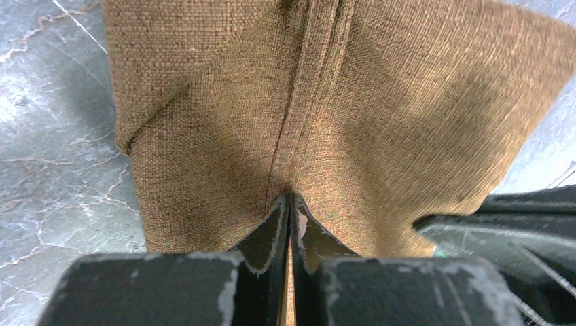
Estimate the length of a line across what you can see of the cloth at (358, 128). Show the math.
Actual size ~ 14.7 cm
Edges: (117, 128), (534, 128)
Size in pixels = 534 - 117 = 417 px
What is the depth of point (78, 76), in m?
0.088
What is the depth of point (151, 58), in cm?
8.5
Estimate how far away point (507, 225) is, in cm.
11.4
